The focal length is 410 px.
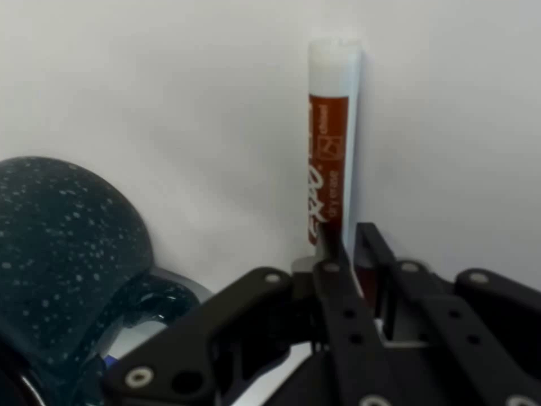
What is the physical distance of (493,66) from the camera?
151 millimetres

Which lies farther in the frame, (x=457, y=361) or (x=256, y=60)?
(x=256, y=60)

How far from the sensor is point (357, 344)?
0.087 meters

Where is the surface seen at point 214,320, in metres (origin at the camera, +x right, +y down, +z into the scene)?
(-0.014, 0.029, 0.101)

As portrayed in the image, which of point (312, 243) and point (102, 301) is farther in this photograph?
point (312, 243)

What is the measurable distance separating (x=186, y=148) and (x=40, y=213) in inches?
2.45

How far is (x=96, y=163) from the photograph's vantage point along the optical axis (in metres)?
0.189

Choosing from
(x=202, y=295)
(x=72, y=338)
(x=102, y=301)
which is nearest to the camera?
(x=72, y=338)

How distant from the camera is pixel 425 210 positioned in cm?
18.1

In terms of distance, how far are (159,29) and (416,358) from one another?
141mm

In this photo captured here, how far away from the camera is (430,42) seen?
150 millimetres

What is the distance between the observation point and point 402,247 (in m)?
0.191

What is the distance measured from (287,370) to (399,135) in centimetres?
14.7

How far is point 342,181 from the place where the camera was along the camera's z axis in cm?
16.5

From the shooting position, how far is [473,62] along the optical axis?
151 mm

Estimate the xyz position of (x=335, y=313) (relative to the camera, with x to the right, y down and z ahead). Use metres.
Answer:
(0.015, 0.026, 0.097)

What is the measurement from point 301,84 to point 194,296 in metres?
0.118

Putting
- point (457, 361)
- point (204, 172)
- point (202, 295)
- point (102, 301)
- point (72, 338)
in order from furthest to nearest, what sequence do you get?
point (202, 295), point (204, 172), point (102, 301), point (72, 338), point (457, 361)

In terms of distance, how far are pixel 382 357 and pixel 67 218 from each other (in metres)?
0.129

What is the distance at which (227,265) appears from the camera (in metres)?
0.209

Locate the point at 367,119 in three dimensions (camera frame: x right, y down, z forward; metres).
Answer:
(0.039, -0.033, 0.165)

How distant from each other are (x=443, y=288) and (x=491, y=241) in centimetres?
7.8
